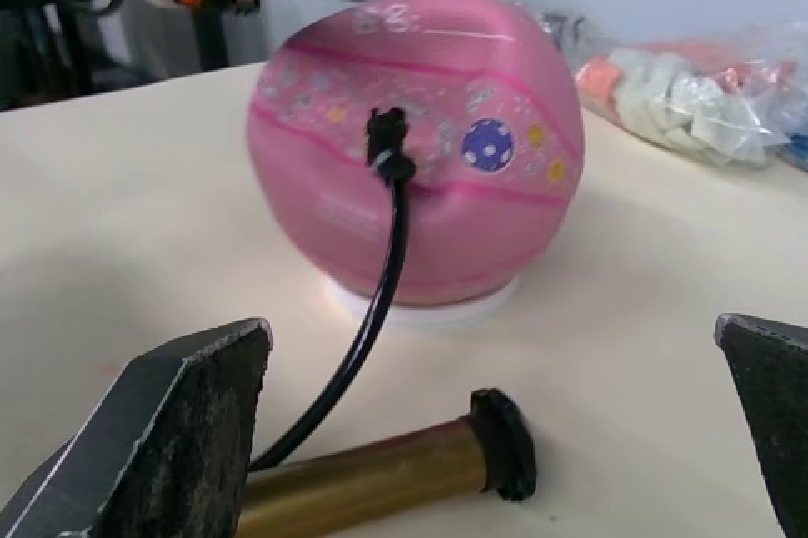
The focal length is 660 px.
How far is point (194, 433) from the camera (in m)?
0.07
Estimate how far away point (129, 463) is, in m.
0.06
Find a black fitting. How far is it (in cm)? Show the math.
Location: (495, 418)
Endpoints: (490, 389), (516, 500)
Span in the image = √((516 − 490)² + (500 − 389)²) = 114 px
True span ≈ 4.3 cm
Distance = focal length × true span ÷ span in the image = 660 × 4.3 ÷ 114 = 24.9 cm
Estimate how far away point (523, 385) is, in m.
0.31
